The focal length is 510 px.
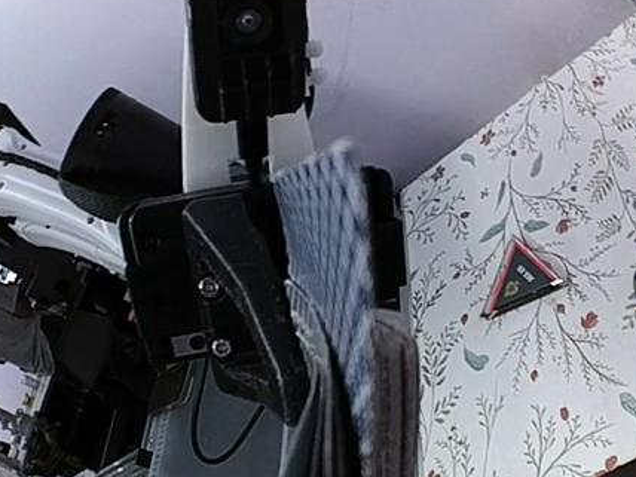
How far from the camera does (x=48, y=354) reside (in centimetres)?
236.8

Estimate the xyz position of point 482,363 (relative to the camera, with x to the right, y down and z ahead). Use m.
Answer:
(0.114, 0.087, 0.332)

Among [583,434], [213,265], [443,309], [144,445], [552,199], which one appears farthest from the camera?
[144,445]

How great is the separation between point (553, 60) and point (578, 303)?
0.304 m

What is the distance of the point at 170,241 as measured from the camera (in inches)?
6.39

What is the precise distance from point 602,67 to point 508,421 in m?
0.305

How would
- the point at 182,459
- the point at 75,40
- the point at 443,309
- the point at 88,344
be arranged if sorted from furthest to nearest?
the point at 88,344 > the point at 182,459 > the point at 75,40 > the point at 443,309

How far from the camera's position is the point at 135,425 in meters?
2.814

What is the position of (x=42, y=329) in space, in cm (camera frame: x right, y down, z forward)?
(-147.7, 46.4, 240.4)

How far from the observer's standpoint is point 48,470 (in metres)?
2.464

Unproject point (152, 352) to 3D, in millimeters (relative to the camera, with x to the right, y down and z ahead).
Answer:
(-63, 43, 182)

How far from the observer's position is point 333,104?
54.3 cm

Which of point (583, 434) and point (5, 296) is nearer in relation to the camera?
point (583, 434)

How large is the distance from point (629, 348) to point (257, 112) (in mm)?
239

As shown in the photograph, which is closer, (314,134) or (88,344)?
(314,134)

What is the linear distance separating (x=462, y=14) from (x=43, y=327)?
8.655 feet

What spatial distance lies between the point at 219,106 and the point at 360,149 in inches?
17.28

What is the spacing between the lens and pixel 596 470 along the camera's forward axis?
22.4 cm

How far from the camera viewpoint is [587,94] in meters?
0.373

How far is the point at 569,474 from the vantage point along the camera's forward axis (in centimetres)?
23.6

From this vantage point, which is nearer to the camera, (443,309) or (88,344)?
(443,309)

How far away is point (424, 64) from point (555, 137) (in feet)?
0.571

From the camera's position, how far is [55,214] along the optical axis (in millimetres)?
330
